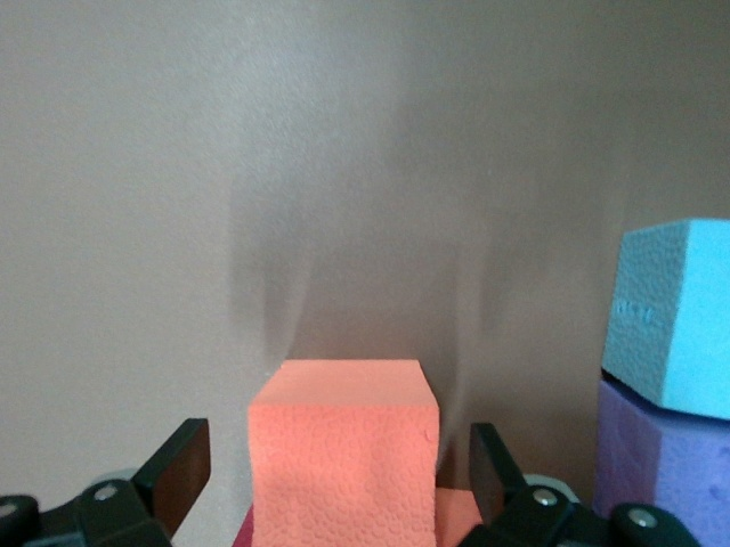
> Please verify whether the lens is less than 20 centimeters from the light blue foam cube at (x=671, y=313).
yes
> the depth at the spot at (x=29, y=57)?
about 0.186 meters
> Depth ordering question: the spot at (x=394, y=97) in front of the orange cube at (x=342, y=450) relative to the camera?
no
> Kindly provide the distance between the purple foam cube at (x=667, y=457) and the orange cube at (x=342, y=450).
about 0.098 meters
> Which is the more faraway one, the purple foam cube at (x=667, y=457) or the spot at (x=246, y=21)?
the spot at (x=246, y=21)
